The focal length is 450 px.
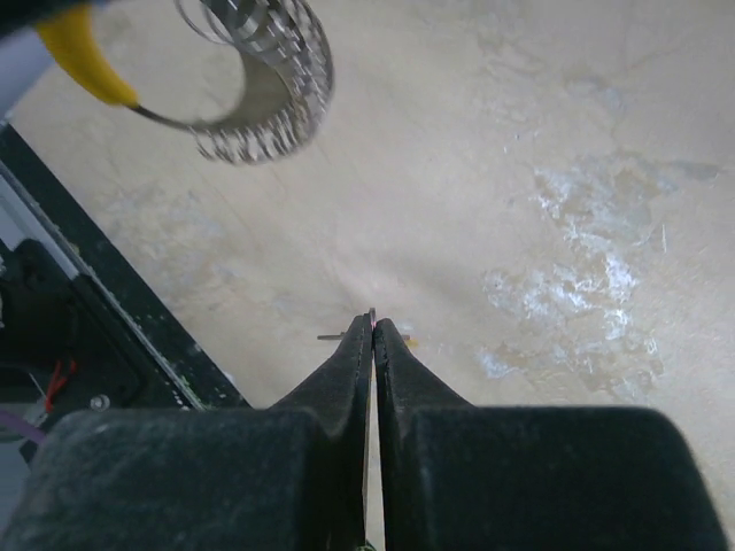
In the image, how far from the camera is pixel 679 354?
0.905 ft

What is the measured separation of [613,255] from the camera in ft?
0.982

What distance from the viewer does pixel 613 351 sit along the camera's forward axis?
0.285 m

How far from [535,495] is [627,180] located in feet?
1.094

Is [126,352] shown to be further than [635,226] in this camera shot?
Yes

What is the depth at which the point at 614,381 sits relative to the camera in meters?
0.281

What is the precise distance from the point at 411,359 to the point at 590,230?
9.85 inches

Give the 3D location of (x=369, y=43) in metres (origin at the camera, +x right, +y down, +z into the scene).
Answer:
(-0.005, -0.208, 0.391)

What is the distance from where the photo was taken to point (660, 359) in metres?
0.277

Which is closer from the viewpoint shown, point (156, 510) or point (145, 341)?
point (156, 510)

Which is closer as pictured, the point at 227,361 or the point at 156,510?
the point at 156,510

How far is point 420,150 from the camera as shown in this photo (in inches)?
13.90

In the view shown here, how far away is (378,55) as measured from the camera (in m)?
0.385

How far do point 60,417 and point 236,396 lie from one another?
5.87 inches

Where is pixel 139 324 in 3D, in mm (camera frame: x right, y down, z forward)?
(-201, 37, 382)

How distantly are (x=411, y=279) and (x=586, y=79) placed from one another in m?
0.199

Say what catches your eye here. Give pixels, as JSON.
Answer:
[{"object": "keyring", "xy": [301, 109]}]

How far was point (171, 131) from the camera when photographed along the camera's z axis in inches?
16.58
